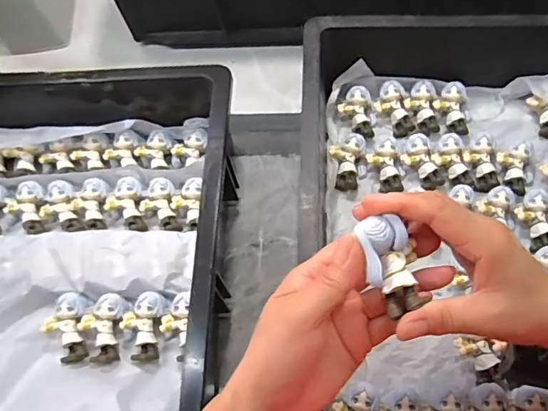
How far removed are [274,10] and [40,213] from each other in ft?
1.113

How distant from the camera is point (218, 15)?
592 mm

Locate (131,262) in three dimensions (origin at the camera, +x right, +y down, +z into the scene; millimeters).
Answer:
(-128, 56, 457)

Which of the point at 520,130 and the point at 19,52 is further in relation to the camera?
the point at 19,52

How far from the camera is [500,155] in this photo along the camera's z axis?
1.561 feet

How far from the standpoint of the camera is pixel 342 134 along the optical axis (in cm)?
52.4

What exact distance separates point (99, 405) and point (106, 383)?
0.88 inches

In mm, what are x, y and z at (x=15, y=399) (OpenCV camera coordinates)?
(-217, 170, 417)

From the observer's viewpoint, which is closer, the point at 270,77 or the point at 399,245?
the point at 399,245

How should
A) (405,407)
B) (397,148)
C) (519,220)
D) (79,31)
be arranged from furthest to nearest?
(79,31), (397,148), (519,220), (405,407)

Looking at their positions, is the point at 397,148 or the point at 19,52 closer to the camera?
the point at 397,148

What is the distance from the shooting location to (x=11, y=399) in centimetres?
41.8

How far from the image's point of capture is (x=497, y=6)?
0.535m

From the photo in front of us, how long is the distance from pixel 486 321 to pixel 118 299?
1.088 ft

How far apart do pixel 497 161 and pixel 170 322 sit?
36.7 centimetres

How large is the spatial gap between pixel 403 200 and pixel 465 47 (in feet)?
1.209

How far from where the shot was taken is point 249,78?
1.982 ft

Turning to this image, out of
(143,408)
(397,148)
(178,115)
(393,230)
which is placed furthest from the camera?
(178,115)

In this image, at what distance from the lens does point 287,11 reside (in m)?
0.587

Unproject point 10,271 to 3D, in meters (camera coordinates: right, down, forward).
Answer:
(-0.239, 0.066, 0.473)

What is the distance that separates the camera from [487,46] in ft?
1.760

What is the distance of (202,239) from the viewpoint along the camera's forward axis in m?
0.393

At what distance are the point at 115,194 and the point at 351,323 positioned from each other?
1.035ft
